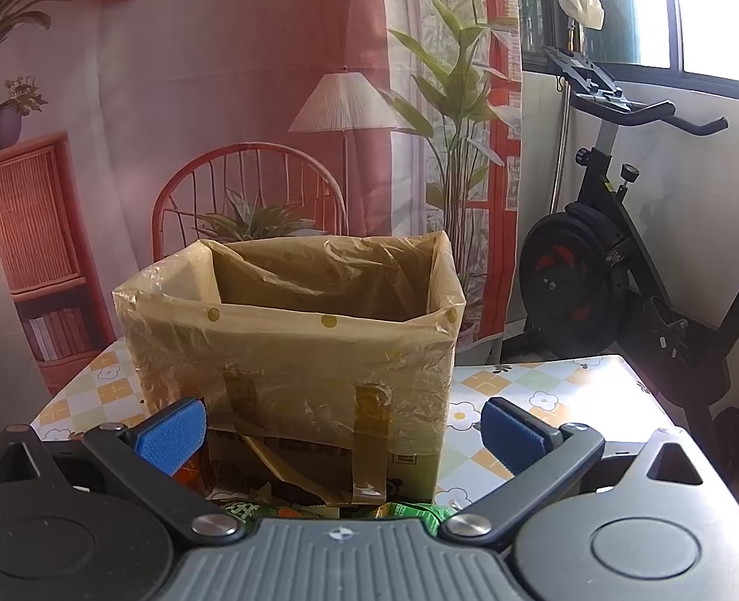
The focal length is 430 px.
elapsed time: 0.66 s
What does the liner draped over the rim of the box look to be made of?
It looks like thin, translucent plastic.

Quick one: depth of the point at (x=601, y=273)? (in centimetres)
119.3cm

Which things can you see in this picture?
There is a box lined with a plastic bag on a table, some shiny green packages, a printed backdrop, an exercise bike, a window and a gripper with blue pads.

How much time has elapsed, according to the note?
The elapsed time is 0.66 s.

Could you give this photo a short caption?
Gripper facing a plastic-lined box

